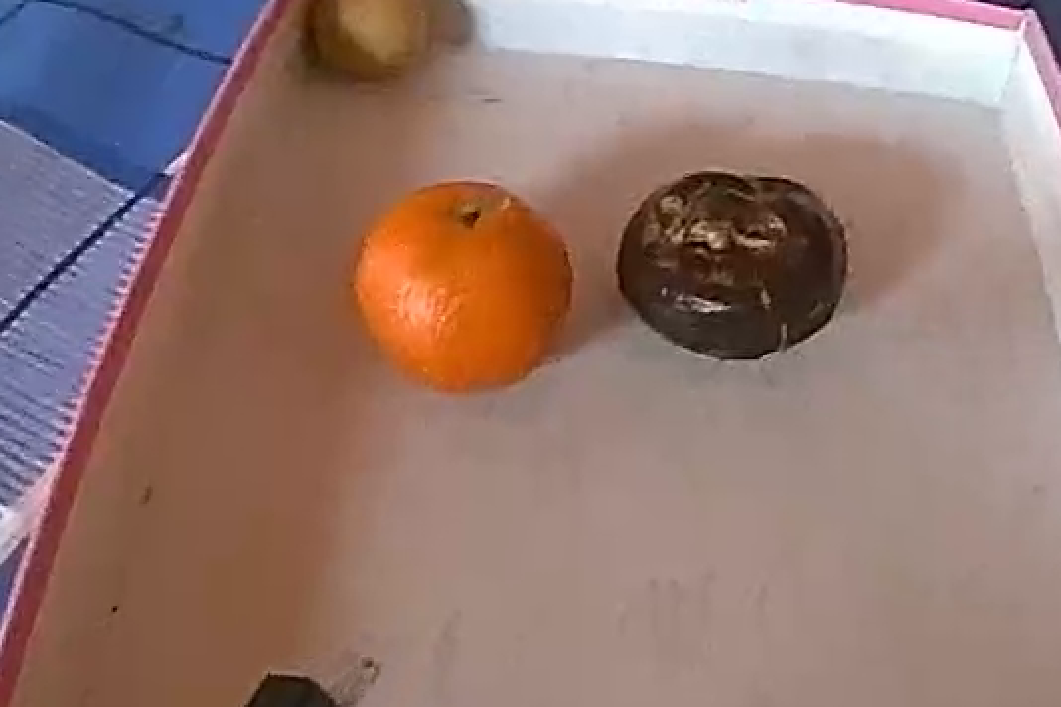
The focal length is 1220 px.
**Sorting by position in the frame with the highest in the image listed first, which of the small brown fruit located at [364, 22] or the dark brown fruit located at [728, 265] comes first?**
The small brown fruit

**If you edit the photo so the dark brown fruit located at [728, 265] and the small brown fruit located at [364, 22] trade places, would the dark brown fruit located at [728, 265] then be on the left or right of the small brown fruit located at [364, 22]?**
Left

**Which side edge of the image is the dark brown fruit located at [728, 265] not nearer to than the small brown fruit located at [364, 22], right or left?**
Left

